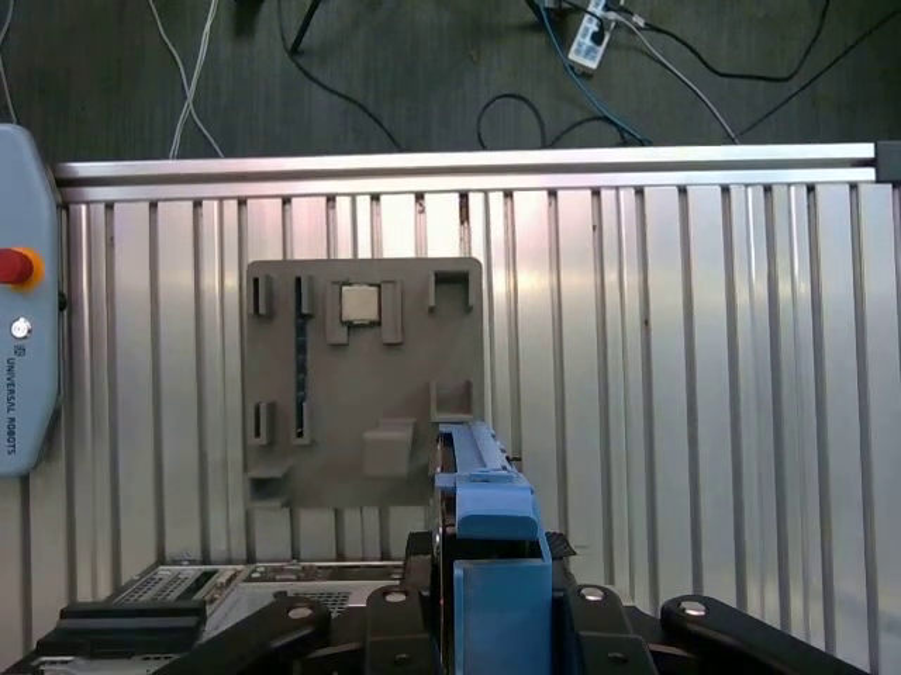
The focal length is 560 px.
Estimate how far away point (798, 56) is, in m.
1.38
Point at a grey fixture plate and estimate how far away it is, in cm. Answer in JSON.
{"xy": [363, 387], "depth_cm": 48.9}
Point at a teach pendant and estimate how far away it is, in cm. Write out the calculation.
Position in the image: (21, 366)
Endpoints: (30, 134), (30, 470)
Size in the image = 470 − 134 = 336 px
True size ≈ 28.4 cm
Distance = focal length × true size ÷ size in the image = 560 × 28.4 ÷ 336 = 47.3 cm
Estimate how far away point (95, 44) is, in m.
1.35
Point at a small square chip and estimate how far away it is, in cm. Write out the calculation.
Position in the image: (363, 304)
Endpoints: (360, 284), (360, 324)
Size in the image = 324 − 284 = 40 px
True size ≈ 3.4 cm
Distance = focal length × true size ÷ size in the image = 560 × 3.4 ÷ 40 = 47.6 cm
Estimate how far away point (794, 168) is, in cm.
50.7
